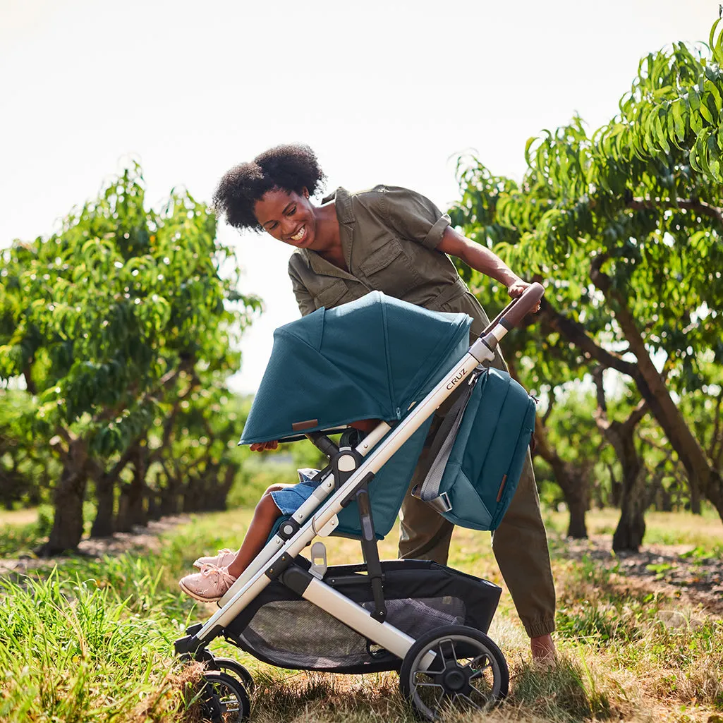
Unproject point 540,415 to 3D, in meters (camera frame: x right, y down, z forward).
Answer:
(2.68, 0.81, 11.19)

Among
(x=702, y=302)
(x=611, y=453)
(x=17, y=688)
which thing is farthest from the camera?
(x=611, y=453)

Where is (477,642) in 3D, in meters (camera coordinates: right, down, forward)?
(0.40, 0.96, 2.55)

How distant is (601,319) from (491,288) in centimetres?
153

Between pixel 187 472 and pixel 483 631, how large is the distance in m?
20.3

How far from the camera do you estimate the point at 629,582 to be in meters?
5.53

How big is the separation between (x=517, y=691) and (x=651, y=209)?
3.52 metres

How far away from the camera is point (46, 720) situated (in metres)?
2.13

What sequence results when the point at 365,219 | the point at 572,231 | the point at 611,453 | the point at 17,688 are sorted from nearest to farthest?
1. the point at 17,688
2. the point at 365,219
3. the point at 572,231
4. the point at 611,453

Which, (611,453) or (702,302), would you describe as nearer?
(702,302)

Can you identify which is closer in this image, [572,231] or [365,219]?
[365,219]

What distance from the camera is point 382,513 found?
2.67 meters

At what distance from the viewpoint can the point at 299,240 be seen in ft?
10.0

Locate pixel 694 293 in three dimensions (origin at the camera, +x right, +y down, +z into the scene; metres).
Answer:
(2.93, -0.60, 6.59)

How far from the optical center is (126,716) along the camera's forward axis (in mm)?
2248

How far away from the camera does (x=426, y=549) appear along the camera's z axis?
339 cm

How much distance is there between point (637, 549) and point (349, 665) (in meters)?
6.38

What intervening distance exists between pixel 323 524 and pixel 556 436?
17.4 m

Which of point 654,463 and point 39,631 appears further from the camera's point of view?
point 654,463

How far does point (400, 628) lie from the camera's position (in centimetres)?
273

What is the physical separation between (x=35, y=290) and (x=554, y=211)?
186 inches

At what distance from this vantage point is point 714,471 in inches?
238

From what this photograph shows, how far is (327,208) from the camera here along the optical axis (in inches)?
123
